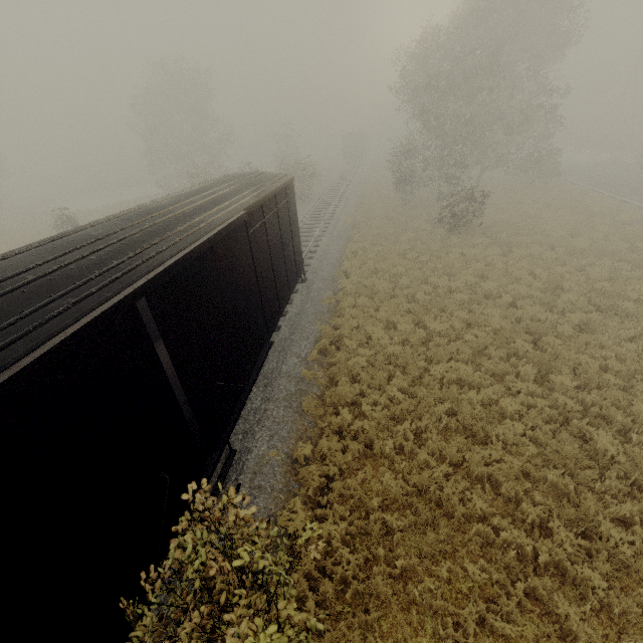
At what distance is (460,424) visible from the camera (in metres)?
8.24

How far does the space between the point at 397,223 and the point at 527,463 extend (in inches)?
728

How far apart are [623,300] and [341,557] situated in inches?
548

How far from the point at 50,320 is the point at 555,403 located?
10411 millimetres

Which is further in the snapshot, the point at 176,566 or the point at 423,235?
the point at 423,235

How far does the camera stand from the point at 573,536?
5562 mm

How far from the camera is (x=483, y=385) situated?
9.34m

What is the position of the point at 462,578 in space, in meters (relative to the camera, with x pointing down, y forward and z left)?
(4.48, 5.61, -2.46)

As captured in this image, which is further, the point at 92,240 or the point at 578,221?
the point at 578,221

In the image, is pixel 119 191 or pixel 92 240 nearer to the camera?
pixel 92 240

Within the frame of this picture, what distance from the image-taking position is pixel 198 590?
302 cm

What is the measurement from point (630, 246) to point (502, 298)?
912 cm

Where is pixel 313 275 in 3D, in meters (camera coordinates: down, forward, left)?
(-2.28, 16.00, 0.38)

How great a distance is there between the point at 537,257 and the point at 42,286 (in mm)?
19256

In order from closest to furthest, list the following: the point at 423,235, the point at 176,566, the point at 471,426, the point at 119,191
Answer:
the point at 176,566 → the point at 471,426 → the point at 423,235 → the point at 119,191

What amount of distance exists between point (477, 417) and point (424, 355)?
311 centimetres

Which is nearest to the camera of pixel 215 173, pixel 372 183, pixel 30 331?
pixel 30 331

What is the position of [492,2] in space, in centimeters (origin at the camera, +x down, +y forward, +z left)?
(-2212, 2230, -1188)

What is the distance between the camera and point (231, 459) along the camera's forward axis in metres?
6.17

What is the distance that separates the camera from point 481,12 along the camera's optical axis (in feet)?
75.7

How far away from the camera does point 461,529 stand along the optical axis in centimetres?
626
